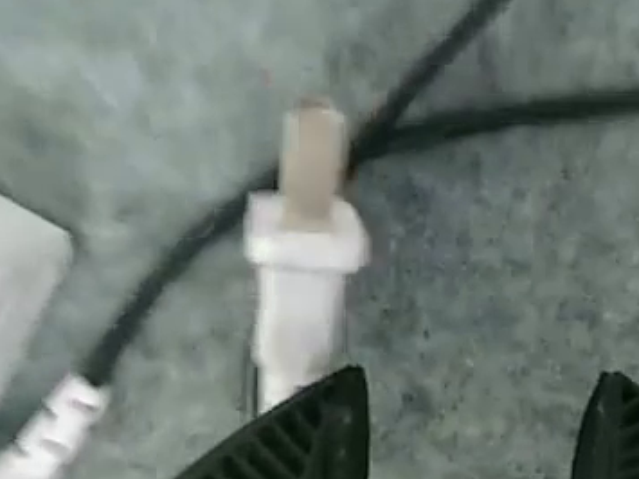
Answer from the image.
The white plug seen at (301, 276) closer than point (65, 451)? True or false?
true
